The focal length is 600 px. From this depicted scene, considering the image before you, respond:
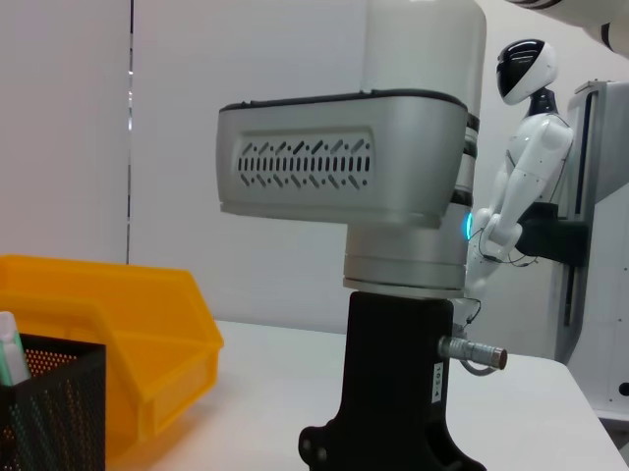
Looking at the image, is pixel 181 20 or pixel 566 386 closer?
pixel 566 386

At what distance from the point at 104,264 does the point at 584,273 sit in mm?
1674

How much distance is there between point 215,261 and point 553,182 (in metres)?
1.326

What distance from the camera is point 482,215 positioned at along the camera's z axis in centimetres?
209.5

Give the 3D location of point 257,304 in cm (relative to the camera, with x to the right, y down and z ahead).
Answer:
(-7.0, 9.3, 82.6)

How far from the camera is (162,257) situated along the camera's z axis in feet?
2.767

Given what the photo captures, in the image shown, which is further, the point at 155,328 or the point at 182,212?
the point at 182,212

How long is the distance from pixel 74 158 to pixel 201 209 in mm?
176

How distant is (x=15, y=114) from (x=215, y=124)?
0.832 ft

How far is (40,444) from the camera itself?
28.6 centimetres

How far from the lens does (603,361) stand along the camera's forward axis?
1.842 metres

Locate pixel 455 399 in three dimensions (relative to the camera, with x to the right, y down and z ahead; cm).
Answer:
(14.1, 15.6, 57.7)

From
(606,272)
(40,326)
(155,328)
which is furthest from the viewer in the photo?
(606,272)

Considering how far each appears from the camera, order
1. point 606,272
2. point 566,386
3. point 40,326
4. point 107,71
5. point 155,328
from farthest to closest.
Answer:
1. point 606,272
2. point 107,71
3. point 566,386
4. point 155,328
5. point 40,326

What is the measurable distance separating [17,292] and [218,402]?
0.210m

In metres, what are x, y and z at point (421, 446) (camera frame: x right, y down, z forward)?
(0.048, 0.090, 0.258)

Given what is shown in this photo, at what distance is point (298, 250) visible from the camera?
80.9 cm

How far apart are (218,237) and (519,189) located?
1223 mm

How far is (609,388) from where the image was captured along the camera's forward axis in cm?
184.1

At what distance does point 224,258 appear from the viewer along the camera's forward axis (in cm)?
82.8

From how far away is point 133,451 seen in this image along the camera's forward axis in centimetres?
44.0

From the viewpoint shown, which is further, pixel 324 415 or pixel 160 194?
pixel 160 194

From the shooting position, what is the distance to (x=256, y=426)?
1.612 feet
